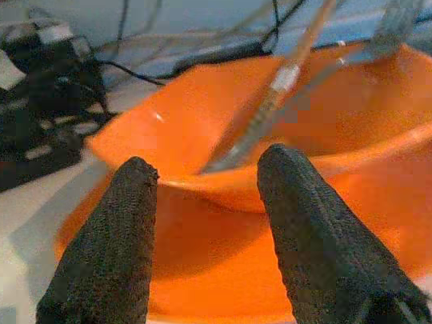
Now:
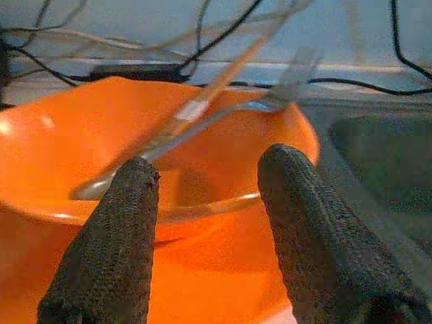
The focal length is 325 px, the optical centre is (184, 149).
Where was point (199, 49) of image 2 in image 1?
[278, 20]
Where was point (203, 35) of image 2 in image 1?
[280, 4]
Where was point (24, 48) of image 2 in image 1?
[112, 60]
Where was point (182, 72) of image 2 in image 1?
[264, 48]
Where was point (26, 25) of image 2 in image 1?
[110, 40]
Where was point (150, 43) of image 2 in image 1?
[226, 27]
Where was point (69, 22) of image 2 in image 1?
[146, 26]
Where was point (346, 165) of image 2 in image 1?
out of view
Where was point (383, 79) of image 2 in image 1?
out of view
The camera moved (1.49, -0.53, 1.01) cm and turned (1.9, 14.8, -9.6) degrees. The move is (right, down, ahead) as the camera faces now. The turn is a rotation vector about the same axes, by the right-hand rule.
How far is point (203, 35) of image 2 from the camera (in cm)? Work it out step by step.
Match in image 1: (280, 4)
Lens distortion: small
Without the rotation = (280, 4) rotated by (-1.9, -14.8, 9.6) degrees = (213, 33)
Shift in x = 213 - 203 = 10 px
Pixels from centre = 213 - 184 = 29 px
Depth = (focal length × move right - pixels from centre × move ahead) / shift = (325 × 1.49 - 29 × 1.01) / 10 = (484.25 - 29.29) / 10 = 454.96 / 10 = 45.5 cm
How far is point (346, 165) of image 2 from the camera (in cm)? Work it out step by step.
Match in image 1: out of view, so can't triangulate
Estimated depth ≈ 28.7 cm
